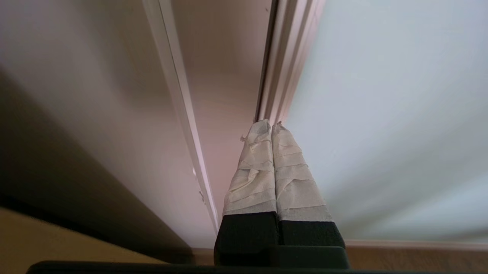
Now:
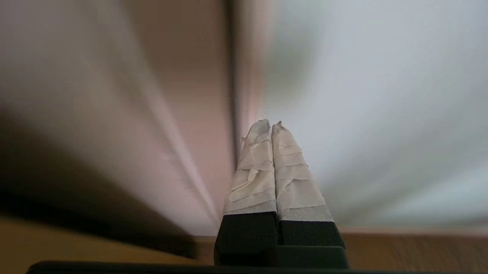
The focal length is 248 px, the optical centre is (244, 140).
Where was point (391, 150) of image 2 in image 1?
[396, 165]
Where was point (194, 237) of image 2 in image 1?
[193, 249]
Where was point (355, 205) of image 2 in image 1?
[356, 217]
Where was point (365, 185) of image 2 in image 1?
[367, 197]
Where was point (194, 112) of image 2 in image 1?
[220, 126]
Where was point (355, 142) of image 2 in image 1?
[364, 156]
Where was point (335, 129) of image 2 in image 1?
[347, 144]
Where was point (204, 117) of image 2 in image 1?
[229, 131]
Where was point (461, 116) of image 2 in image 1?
[461, 134]
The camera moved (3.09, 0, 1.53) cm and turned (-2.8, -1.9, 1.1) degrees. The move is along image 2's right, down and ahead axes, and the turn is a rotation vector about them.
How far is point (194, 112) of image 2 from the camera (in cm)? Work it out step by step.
Match in image 1: (220, 126)
Lens distortion: small
Corrected for the turn = (220, 126) rotated by (2.8, 1.9, -1.1) degrees = (228, 114)
Shift in x = 228 - 194 = 34 px
Pixels from centre = 228 - 244 = -16 px
Depth = (focal length * move right - pixels from centre * move ahead) / shift = (248 * 3.09 - (-16) * 1.53) / 34 = (766.32 - (-24.48)) / 34 = 790.8 / 34 = 23.3 cm
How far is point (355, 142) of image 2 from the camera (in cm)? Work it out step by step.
Match in image 1: (364, 156)
Lens distortion: small
Corrected for the turn = (364, 156) rotated by (2.8, 1.9, -1.1) degrees = (374, 142)
Shift in x = 374 - 355 = 19 px
Pixels from centre = 374 - 244 = 130 px
Depth = (focal length * move right - pixels from centre * move ahead) / shift = (248 * 3.09 - 130 * 1.53) / 19 = (766.32 - 198.9) / 19 = 567.42 / 19 = 29.9 cm
